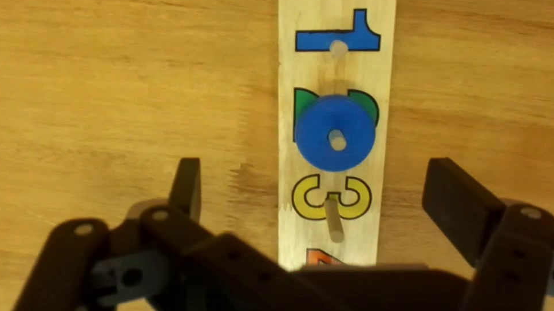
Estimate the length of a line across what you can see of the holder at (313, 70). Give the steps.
Physical size: about 5.5 cm
Edge pixels: (278, 128), (387, 129)
Size in the image = sqrt((387 - 278)^2 + (129 - 128)^2) = 109 px
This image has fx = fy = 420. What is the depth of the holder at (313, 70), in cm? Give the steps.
Distance from the camera = focal length * physical size / size in the image = 420 * 5.5 / 109 = 21.2 cm
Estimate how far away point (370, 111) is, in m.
0.21
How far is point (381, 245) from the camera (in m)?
0.24
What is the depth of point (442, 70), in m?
0.21
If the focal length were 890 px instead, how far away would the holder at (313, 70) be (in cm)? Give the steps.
Distance from the camera = focal length * physical size / size in the image = 890 * 5.5 / 109 = 44.9 cm
